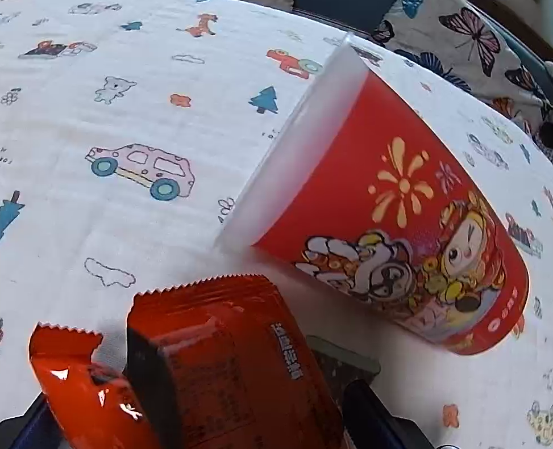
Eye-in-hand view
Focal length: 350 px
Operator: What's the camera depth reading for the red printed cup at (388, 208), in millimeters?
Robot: ~94 millimeters
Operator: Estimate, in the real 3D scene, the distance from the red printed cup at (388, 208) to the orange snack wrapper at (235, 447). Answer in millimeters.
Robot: ~78 millimeters
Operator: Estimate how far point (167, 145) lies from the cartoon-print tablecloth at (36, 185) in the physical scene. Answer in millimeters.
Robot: ~67 millimeters
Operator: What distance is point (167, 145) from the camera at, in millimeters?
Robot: ~167 millimeters
